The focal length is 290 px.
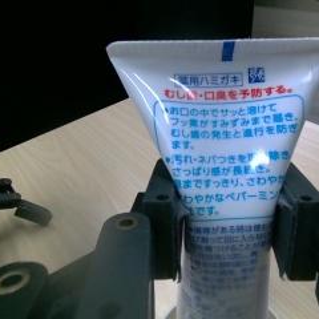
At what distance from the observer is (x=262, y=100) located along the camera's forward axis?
0.247 feet

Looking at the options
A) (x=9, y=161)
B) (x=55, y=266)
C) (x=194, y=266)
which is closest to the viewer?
(x=194, y=266)

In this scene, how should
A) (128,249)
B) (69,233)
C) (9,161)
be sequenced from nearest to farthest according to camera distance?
1. (128,249)
2. (69,233)
3. (9,161)

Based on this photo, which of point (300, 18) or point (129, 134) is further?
point (300, 18)

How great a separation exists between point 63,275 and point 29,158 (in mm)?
488

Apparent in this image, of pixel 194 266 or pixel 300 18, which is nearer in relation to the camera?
pixel 194 266

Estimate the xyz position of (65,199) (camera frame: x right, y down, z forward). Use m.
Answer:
(-0.126, 0.055, 0.413)

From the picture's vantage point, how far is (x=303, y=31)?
126.7 cm

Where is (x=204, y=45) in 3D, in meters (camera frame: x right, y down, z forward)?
(0.012, -0.030, 0.076)

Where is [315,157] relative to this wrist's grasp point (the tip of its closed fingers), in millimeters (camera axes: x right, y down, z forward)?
(199, -9, 276)

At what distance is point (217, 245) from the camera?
8.2cm

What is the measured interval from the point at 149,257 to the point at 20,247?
0.350m

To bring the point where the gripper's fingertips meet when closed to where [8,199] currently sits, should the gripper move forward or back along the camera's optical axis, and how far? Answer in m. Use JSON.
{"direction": "forward", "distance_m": 0.246}

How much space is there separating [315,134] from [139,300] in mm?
455

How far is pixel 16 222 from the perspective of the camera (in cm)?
39.6

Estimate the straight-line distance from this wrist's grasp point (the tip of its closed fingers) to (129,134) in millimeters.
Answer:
415

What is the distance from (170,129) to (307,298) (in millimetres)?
250

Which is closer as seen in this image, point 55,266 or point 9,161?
point 55,266

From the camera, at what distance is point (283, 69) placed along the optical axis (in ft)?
0.245

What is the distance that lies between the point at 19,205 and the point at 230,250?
1.096ft

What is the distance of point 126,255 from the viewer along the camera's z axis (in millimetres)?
62

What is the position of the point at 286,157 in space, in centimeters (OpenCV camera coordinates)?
(3.6, -0.1, 7.7)

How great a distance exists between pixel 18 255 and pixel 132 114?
31.6cm

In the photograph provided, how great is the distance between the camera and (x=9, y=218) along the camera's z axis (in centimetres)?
40.4

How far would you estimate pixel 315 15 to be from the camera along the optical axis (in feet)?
3.907

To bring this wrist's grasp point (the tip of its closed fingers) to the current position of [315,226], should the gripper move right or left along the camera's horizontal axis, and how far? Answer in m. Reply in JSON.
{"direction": "right", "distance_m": 0.017}

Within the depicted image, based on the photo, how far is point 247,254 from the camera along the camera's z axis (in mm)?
81
